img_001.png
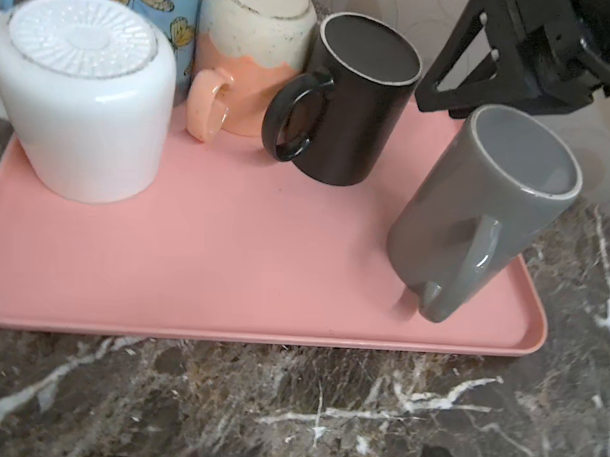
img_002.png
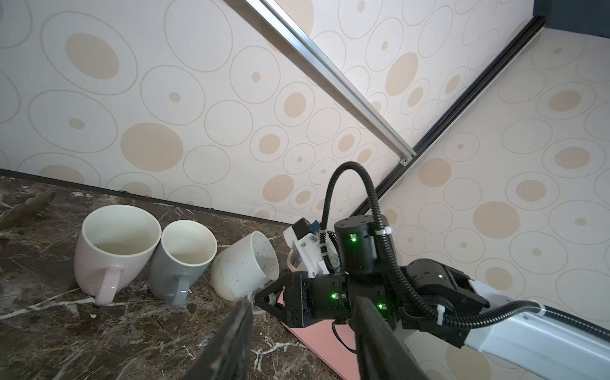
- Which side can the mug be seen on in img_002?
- left
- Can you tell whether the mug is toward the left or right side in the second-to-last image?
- right
